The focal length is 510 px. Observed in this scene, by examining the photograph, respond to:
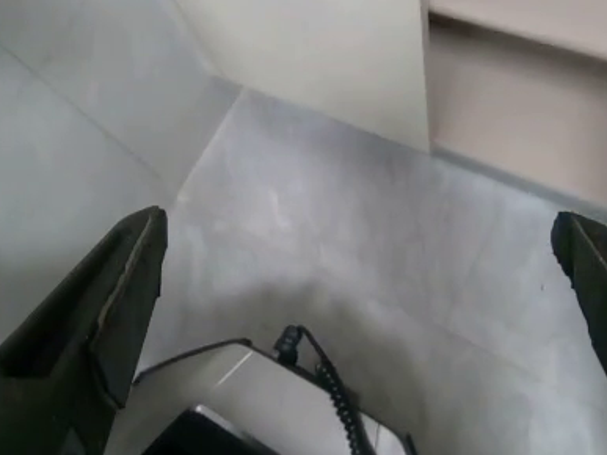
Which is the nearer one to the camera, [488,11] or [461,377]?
[488,11]

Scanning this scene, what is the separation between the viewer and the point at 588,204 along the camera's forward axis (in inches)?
28.52

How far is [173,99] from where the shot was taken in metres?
0.866

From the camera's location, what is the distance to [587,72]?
2.463 ft

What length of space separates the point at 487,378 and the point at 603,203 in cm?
30.3

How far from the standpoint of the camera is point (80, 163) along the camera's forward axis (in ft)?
2.498

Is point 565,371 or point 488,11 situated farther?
point 565,371

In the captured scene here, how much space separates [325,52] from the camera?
2.058 ft

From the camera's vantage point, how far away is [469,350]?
0.766 m

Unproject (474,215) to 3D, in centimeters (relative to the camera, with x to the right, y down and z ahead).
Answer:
(28.1, -1.9, 82.8)

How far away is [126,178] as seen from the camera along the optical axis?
0.843m

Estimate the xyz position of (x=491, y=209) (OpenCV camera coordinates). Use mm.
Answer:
(308, -29, 823)

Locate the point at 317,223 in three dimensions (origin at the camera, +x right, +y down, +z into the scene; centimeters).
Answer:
(2.6, -0.6, 89.9)

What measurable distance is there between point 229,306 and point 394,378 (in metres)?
0.308

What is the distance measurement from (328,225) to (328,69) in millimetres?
304

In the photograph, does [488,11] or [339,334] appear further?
[339,334]

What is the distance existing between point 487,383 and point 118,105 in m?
0.690

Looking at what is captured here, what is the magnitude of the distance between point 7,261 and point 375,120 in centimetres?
54.7

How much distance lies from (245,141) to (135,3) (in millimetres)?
323

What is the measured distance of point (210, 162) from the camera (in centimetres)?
99.1

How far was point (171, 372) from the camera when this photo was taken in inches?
25.05
